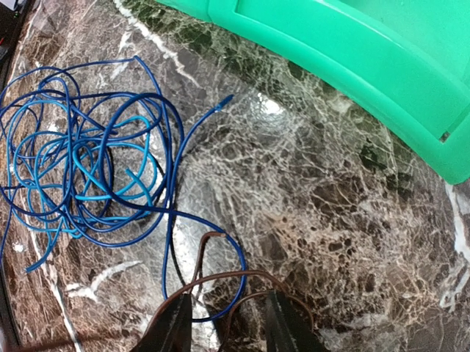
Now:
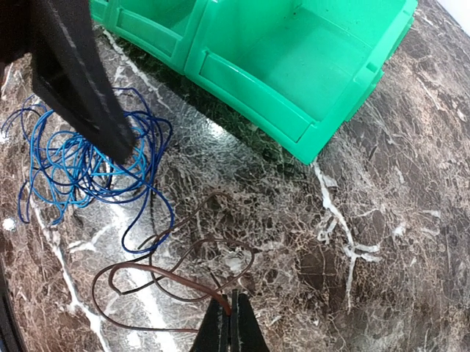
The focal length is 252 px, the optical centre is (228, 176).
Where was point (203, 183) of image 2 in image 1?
[255, 212]
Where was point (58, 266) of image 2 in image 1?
[58, 310]
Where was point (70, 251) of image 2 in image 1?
[69, 294]
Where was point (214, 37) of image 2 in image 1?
out of view
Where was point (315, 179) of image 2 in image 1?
[445, 201]
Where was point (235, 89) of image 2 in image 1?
[309, 29]
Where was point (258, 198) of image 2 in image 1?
[353, 240]
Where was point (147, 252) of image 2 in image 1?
hidden
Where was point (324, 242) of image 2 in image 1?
[448, 309]
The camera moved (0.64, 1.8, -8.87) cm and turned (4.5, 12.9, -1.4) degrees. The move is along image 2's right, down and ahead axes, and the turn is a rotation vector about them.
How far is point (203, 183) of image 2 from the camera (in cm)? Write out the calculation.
Match in image 1: (255, 212)
Lens distortion: small
Without the rotation = (255, 212) rotated by (-4.5, -12.9, 1.4) degrees = (197, 233)
Parallax in y = 233 − 183 = 50 px
Pixels from centre = 233 − 176 = 57 px
Depth = (focal length × move down − pixels from centre × move ahead) ÷ parallax = (252 × 1.8 − 57 × (-8.87)) ÷ 50 = (453.6 − (-505.59)) ÷ 50 = 959.19 ÷ 50 = 19.2 cm
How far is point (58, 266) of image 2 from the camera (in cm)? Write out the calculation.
Match in image 1: (58, 310)
Lens distortion: too large to triangulate
Estimated depth ≈ 18.3 cm
